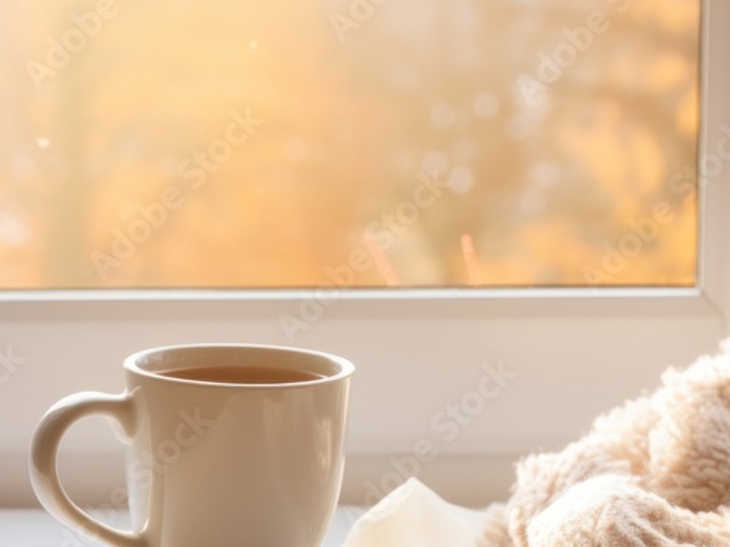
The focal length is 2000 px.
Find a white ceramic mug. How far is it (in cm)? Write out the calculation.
Pixel: (215, 464)
Endpoints: (52, 512), (345, 429)
Span in pixels = sqrt((345 - 52)**2 + (512 - 429)**2) = 305 px
Physical span ~ 11.5 cm
Depth = focal length * physical span / span in pixels = 2000 * 11.5 / 305 = 75.4 cm
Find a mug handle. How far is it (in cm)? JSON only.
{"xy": [53, 481], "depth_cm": 76.3}
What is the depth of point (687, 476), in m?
0.81
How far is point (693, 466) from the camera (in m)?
0.81
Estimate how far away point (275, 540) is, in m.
0.76
